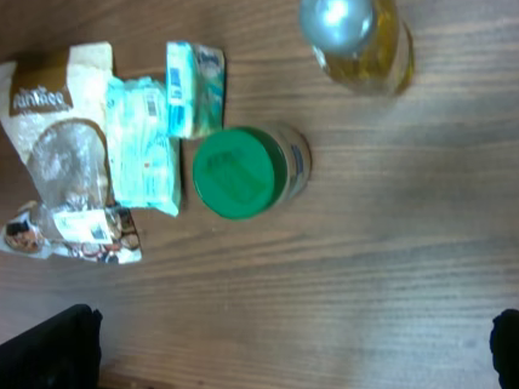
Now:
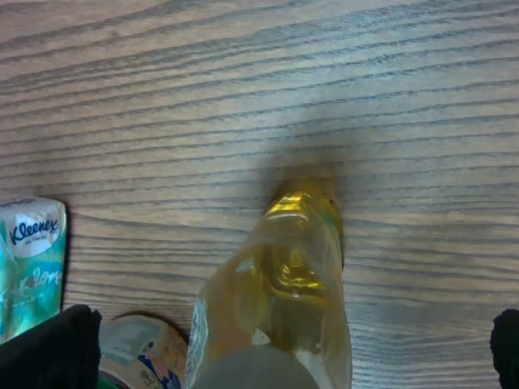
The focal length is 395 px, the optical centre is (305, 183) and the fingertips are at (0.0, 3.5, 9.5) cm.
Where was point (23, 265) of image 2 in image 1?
[204, 82]
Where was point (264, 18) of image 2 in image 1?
out of view
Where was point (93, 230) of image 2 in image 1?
[242, 69]
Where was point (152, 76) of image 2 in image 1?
out of view
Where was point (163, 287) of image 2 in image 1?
[288, 104]
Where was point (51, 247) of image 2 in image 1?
[217, 77]
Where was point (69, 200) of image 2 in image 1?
[225, 49]
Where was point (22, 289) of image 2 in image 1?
[203, 99]
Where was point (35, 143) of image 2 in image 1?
[202, 14]
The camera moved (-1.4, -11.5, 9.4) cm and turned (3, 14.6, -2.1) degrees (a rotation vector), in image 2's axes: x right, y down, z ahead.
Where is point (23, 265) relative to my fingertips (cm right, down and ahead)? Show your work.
Same point in image 1: (204, 82)
Lens distortion: small
With the camera's turn undone = (204, 82) rotated by (-3, -14.6, 2.1) degrees = (93, 89)
Parallax in y = 89 − 265 = -176 px
Pixels from centre = 89 − 183 = -94 px
Depth = (focal length × move down − pixels from centre × move ahead) ÷ parallax = (395 × (-11.5) − (-94) × 9.4) ÷ (-176) = (-4542.5 − (-883.6)) ÷ (-176) = -3658.9 ÷ (-176) = 20.8 cm
Right of the camera ≈ -15.1 cm
Down from the camera ≈ 4.4 cm
From the fingertips = (right, down, depth) − fingertips = (-15.1, 4.4, 20.8) − (0.0, 3.5, 9.5) = (-15.1, 0.9, 11.3) cm
Between the fingers? no
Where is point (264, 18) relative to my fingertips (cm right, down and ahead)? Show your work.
Same point in image 1: out of view, so can't triangulate
Depth by eye ≈ 21.3 cm
Right of the camera = (x − centre x) × depth ÷ focal length = (264 − 305) × 21.3 ÷ 395 = -2.2 cm
Down from the camera = (y − centre y) × depth ÷ focal length = (18 − 183) × 21.3 ÷ 395 = -8.9 cm
From the fingertips = (right, down, depth) − fingertips = (-2.2, -8.9, 21.3) − (0.0, 3.5, 9.5) = (-2.2, -12.4, 11.8) cm
Between the fingers? no
